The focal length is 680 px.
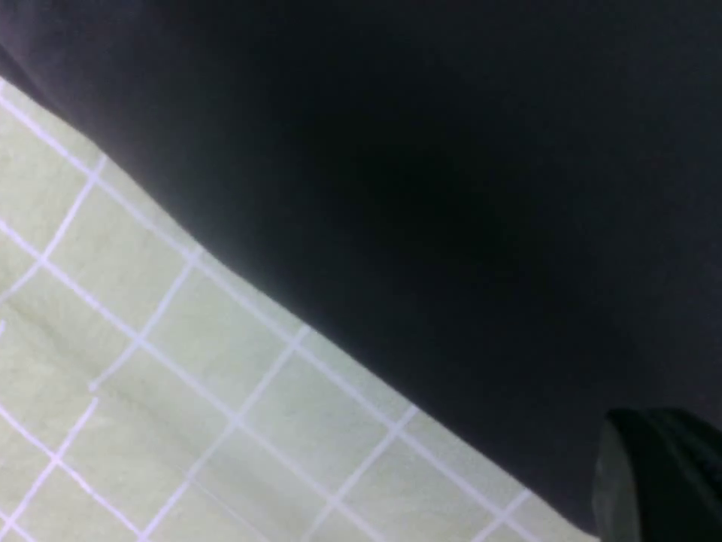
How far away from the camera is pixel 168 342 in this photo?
0.253 metres

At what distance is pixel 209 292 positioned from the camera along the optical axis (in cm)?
24.7

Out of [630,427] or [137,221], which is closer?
[630,427]

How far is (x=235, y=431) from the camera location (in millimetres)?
250

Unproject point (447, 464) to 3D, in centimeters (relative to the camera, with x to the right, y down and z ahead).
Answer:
(3.0, 6.7, 23.3)

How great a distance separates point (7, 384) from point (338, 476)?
13.5cm

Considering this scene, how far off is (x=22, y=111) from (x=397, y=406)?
17.0cm

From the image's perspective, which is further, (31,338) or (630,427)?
(31,338)

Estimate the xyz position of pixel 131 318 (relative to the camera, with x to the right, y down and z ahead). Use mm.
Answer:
(-83, 18, 255)

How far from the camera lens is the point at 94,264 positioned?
0.837ft

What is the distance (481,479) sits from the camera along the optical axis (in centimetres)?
23.1

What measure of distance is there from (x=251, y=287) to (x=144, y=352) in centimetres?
4.8

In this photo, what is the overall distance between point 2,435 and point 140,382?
6.3 centimetres

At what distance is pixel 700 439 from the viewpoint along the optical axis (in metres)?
0.095

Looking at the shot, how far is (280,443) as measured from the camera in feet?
0.810

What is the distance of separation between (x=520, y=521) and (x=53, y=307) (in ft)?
0.617

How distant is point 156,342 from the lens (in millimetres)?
254

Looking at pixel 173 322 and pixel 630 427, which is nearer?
pixel 630 427

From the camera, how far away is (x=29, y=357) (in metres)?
0.271

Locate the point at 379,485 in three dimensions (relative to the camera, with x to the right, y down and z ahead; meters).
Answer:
(0.007, 0.076, 0.240)

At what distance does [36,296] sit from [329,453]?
0.126m
